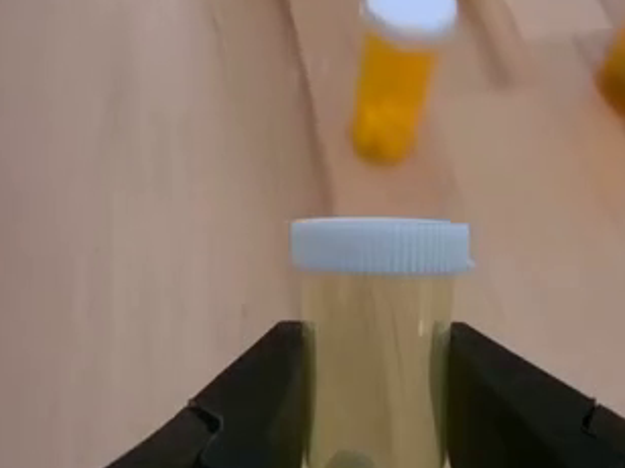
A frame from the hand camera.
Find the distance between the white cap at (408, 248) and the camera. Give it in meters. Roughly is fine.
0.09 m.

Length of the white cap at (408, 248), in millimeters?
24 mm.

